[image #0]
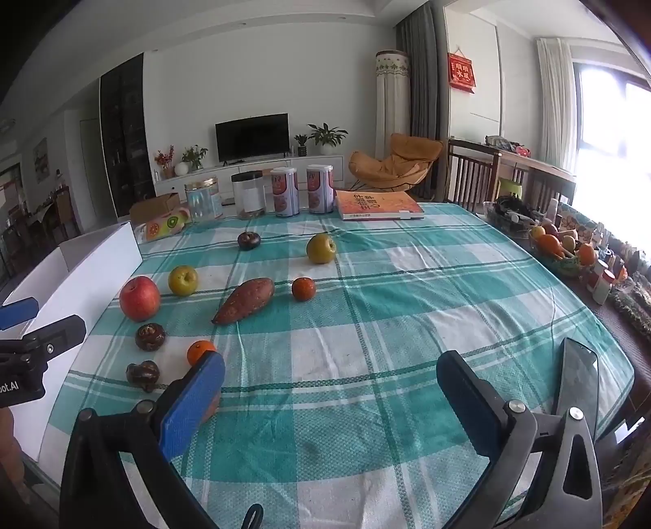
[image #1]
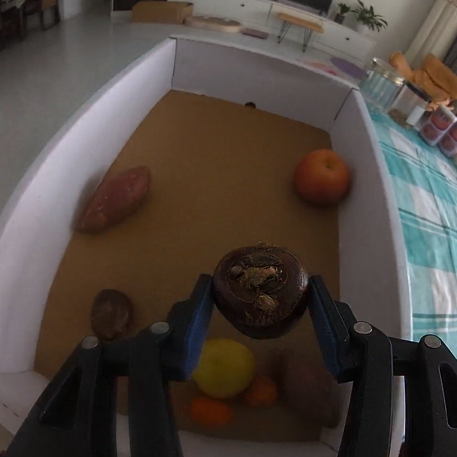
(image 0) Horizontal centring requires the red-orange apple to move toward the right.
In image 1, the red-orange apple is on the right.
